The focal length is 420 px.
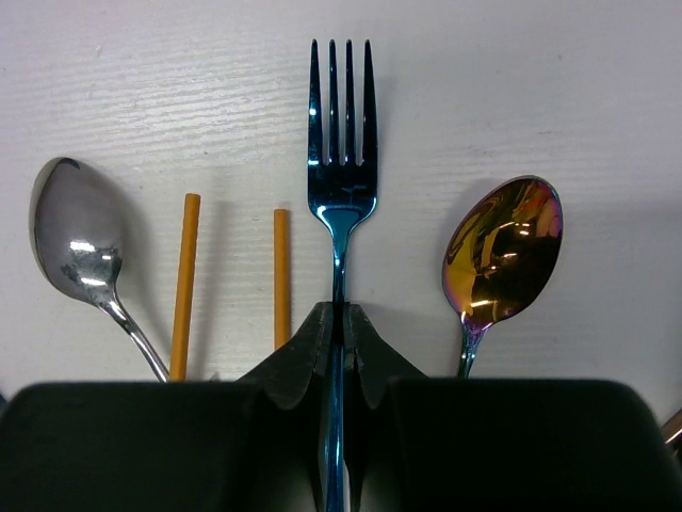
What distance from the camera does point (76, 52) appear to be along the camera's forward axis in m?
0.144

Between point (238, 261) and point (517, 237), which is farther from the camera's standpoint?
point (238, 261)

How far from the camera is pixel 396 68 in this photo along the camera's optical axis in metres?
0.137

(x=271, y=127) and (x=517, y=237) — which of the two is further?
(x=271, y=127)

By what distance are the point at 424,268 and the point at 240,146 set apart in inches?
3.01

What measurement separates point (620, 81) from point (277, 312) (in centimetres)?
13.7

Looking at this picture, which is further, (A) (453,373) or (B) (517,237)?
(A) (453,373)

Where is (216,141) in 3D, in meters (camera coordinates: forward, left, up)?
(0.145, 0.042, 0.039)

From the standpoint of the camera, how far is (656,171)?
0.136m

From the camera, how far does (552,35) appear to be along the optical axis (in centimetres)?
13.2

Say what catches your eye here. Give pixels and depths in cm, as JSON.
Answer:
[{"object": "iridescent spoon", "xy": [501, 251], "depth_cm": 12.4}, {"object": "fork", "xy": [342, 186], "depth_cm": 13.9}]

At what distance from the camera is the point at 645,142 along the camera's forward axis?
135 mm

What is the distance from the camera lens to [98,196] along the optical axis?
5.65 inches

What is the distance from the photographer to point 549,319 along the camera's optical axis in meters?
0.146

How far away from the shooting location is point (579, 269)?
0.467 feet

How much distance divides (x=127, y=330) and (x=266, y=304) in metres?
0.052

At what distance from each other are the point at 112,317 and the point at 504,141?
0.488ft

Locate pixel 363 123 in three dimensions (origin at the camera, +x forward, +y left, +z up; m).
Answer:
(0.137, -0.009, 0.043)
